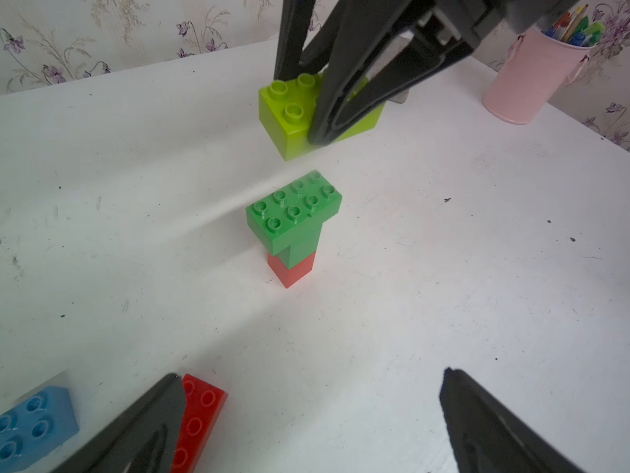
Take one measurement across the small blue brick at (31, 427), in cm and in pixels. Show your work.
True size ≈ 3.5 cm
Edges: (17, 405), (47, 454)
Size in pixels = √((47 - 17)² + (454 - 405)²) = 57 px
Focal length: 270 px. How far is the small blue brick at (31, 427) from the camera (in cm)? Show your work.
Depth = focal length × true size / size in pixels = 270 × 3.5 / 57 = 16.6 cm
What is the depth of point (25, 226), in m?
0.256
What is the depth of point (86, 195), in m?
0.281
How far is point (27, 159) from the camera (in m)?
0.296
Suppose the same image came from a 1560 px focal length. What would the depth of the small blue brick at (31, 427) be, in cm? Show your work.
Depth = focal length × true size / size in pixels = 1560 × 3.5 / 57 = 95.8 cm
